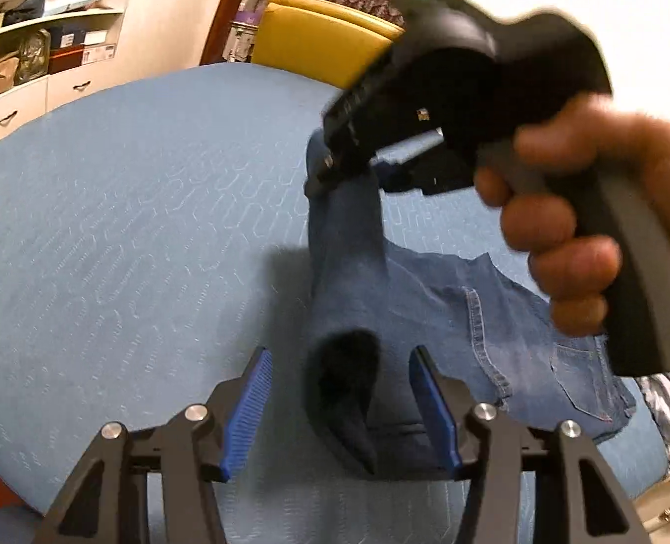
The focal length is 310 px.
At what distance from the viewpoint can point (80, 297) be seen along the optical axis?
189 millimetres

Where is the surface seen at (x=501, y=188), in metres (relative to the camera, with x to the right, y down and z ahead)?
(0.066, -0.034, 0.106)

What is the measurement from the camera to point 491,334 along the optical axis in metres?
0.329

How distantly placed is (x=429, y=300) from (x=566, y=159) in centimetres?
27.4

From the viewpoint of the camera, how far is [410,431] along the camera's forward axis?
209 mm

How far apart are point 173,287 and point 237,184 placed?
198mm

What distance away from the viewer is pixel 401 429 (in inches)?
8.23

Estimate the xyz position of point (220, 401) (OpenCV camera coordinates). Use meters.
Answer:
(-0.037, 0.041, 0.086)

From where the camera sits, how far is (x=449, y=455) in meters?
0.066

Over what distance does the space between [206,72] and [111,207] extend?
91.8 cm

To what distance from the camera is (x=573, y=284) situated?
8.2 cm

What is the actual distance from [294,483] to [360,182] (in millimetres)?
204

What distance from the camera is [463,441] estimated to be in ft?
0.222

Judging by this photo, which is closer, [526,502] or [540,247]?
[540,247]

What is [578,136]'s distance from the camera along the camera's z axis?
0.216ft

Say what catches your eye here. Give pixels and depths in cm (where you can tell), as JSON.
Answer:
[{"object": "crumpled grey cloth", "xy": [665, 398]}, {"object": "back pocket", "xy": [581, 373], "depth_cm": 32.4}, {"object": "blue quilted bed", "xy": [121, 249], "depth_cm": 24.0}]

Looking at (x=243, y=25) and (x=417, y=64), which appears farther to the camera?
(x=243, y=25)

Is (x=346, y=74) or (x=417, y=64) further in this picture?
(x=346, y=74)
